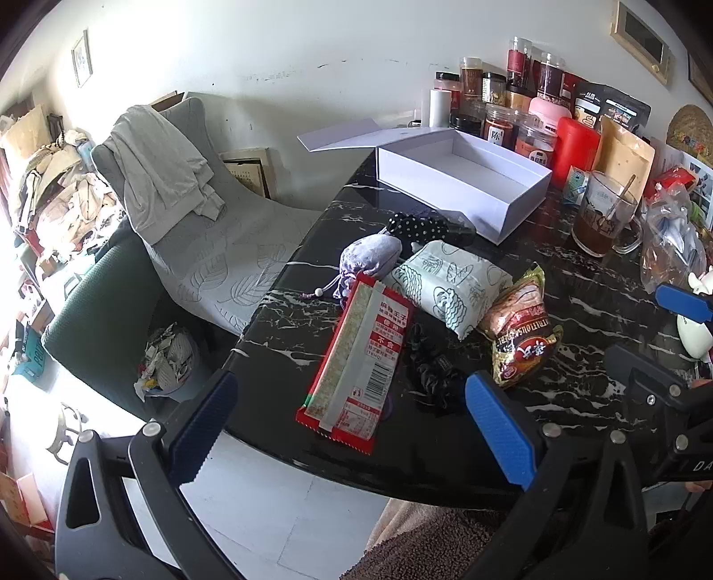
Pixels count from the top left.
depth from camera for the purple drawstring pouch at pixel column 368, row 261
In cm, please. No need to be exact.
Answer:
About 24 cm
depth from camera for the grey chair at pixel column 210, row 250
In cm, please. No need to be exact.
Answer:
About 73 cm
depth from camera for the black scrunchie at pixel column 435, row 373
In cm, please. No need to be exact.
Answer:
About 20 cm
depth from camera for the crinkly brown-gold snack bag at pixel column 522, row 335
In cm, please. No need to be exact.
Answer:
About 17 cm
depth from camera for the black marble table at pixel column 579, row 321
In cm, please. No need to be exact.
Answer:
About 23 cm
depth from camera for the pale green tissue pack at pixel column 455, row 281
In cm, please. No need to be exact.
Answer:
About 21 cm
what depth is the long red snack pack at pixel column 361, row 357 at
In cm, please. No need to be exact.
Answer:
About 20 cm
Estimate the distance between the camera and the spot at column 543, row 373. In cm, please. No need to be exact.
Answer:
About 20 cm
